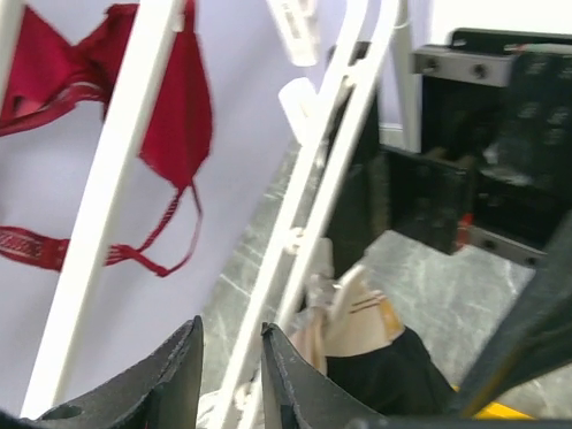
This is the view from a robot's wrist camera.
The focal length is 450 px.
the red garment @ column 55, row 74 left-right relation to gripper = Left.
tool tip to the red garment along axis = 250 mm.
